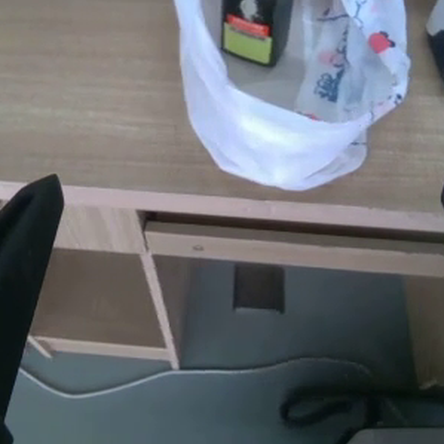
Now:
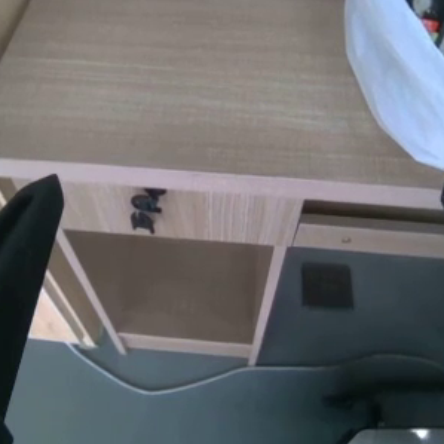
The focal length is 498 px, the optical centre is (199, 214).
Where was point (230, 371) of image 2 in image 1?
[155, 375]
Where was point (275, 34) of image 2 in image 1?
[124, 40]
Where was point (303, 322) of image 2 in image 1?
[232, 325]
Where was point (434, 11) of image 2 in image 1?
[261, 15]
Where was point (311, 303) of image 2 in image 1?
[241, 306]
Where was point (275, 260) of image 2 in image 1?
[147, 268]
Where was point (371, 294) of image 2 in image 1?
[303, 297]
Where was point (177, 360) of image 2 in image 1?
[102, 363]
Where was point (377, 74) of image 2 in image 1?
[189, 82]
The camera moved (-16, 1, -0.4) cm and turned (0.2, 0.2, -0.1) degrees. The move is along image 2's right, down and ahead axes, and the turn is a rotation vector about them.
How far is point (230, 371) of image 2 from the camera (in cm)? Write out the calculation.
In image 1: (155, 375)
Lens distortion: small
With the camera's turn undone = (155, 375) rotated by (-0.2, -0.2, 0.1) degrees = (153, 377)
Parallax in x = 153 - 230 = -77 px
Pixels from centre = 153 - 199 = -46 px
Depth = (focal length · move right - pixels from centre · move ahead) / parallax = (498 · (-16) - (-46) · (-0.4)) / (-77) = (-7968 - 18.4) / (-77) = -7986.4 / (-77) = 103.7 cm
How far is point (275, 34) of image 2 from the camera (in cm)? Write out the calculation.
In image 1: (124, 40)
Lens distortion: small
With the camera's turn undone = (124, 40) rotated by (-0.2, -0.2, 0.1) degrees = (123, 42)
Parallax in x = 123 - 275 = -152 px
Pixels from centre = 123 - 199 = -76 px
Depth = (focal length · move right - pixels from centre · move ahead) / parallax = (498 · (-16) - (-76) · (-0.4)) / (-152) = (-7968 - 30.4) / (-152) = -7998.4 / (-152) = 52.6 cm
